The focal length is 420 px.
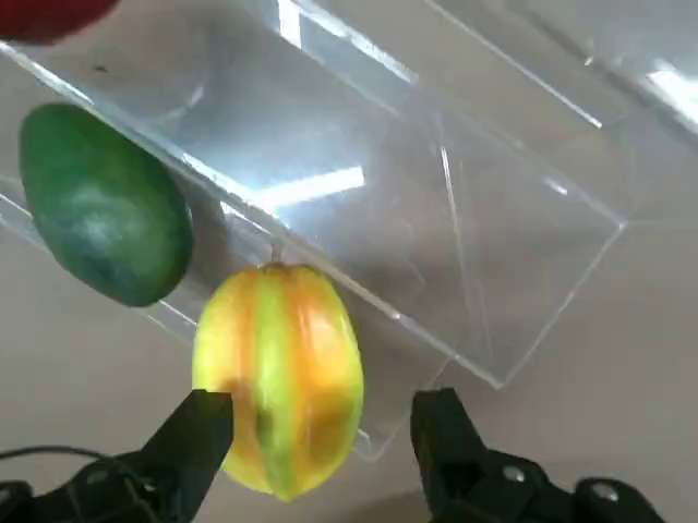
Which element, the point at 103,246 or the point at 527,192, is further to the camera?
the point at 527,192

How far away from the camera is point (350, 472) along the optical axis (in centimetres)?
26.2

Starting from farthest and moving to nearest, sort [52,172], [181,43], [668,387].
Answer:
[668,387]
[181,43]
[52,172]

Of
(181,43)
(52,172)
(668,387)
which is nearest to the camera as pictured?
(52,172)

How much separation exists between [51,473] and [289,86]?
27.8 centimetres

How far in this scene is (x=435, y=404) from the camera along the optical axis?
0.125m

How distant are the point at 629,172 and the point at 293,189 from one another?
0.640 ft

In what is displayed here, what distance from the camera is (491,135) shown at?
0.789 feet

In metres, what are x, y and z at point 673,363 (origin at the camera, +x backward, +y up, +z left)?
(-0.255, -0.059, -0.196)

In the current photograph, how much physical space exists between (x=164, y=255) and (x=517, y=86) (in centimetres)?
20.7

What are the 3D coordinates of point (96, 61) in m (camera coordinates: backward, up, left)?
(-0.235, 0.115, 0.144)

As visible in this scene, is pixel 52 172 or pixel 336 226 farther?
pixel 336 226

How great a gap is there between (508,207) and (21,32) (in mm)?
225

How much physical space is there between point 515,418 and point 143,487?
0.747 feet

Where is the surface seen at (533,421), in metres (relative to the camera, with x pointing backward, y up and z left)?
(-0.259, -0.096, -0.112)

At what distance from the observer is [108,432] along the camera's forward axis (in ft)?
0.850

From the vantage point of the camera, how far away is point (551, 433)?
26.0 centimetres

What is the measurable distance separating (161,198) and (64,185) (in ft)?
0.113

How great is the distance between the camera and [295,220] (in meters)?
0.245

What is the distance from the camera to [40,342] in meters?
0.253

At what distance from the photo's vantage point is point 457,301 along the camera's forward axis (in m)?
0.250

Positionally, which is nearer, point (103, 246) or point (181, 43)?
point (103, 246)

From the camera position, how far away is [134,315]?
25.1 cm
